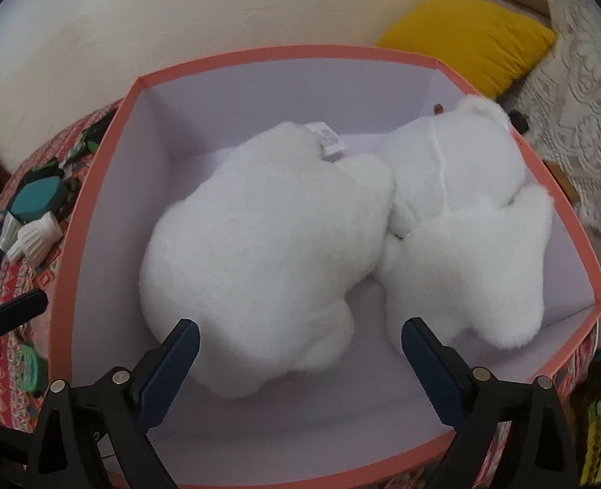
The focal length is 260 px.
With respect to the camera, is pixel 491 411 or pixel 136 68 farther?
pixel 136 68

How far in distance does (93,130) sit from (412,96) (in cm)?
59.4

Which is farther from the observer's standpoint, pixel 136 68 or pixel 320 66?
pixel 136 68

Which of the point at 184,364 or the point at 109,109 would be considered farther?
the point at 109,109

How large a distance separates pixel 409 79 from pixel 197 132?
0.851 ft

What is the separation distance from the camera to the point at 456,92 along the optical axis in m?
0.213

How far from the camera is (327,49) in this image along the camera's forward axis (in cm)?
20.9

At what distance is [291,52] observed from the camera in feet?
0.681

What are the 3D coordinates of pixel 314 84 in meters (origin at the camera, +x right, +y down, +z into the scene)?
(0.015, -0.174, 0.243)

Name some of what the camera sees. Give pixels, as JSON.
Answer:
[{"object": "pink box", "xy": [96, 175]}]

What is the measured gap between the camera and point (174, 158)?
283 millimetres

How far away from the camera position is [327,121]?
11.24 inches

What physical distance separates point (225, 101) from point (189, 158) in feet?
0.284

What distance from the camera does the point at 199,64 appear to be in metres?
0.198

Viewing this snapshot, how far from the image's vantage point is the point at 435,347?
0.260 feet

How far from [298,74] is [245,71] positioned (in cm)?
5.5

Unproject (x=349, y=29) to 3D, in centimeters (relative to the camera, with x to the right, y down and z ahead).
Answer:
(13.4, -59.2, 51.8)

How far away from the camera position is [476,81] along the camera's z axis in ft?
1.209
